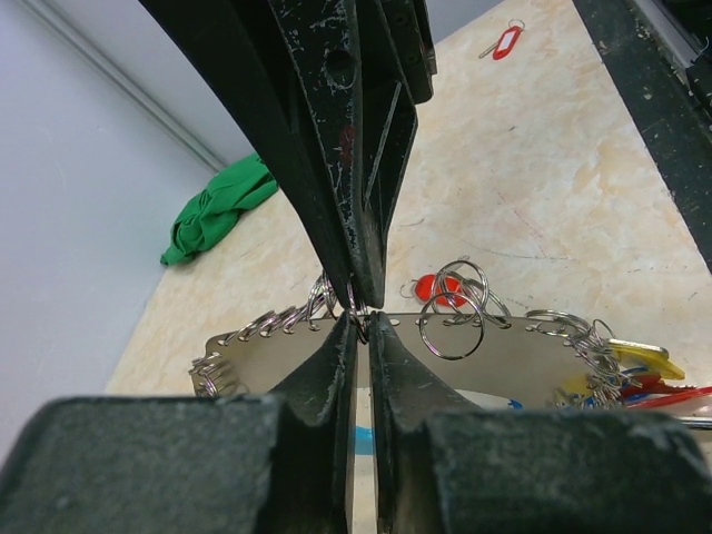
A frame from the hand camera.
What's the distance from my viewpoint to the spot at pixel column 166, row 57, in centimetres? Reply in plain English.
Around 75.1 cm.

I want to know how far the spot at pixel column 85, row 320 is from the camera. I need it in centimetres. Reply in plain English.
It's 63.4 cm away.

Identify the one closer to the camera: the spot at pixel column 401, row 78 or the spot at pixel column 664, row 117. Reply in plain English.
The spot at pixel column 401, row 78, it seems.

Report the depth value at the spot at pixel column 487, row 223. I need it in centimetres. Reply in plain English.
The camera is 34.6 cm from the spot at pixel column 487, row 223.

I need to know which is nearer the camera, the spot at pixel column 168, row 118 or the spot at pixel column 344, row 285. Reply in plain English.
Pretty sure it's the spot at pixel column 344, row 285.

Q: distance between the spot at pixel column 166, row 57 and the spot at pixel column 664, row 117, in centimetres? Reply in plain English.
About 75.6 cm apart.

